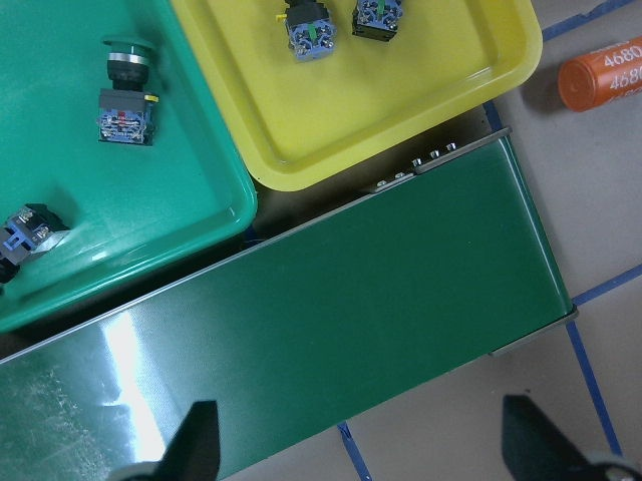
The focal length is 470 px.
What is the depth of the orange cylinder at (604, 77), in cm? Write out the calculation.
Actual size ≈ 4.2 cm
Endpoints: (596, 51), (612, 101)
Apparent size = √((612 − 596)² + (101 − 51)²) = 52 px
Depth = focal length × actual size / apparent size = 470 × 4.2 / 52 = 38.0 cm
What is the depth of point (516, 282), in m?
0.358
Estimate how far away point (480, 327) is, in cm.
35.9
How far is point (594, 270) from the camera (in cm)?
43.7
